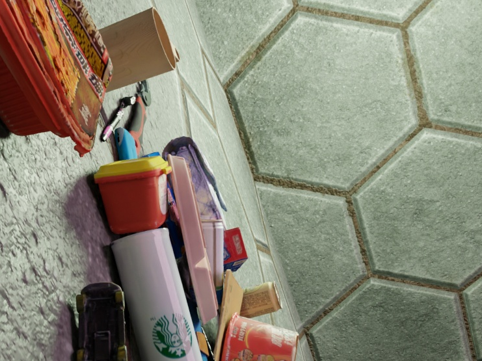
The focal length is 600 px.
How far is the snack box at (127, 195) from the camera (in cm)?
68.7
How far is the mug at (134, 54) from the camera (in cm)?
81.4
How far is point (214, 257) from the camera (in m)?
0.899
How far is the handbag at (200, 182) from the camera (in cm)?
102.4
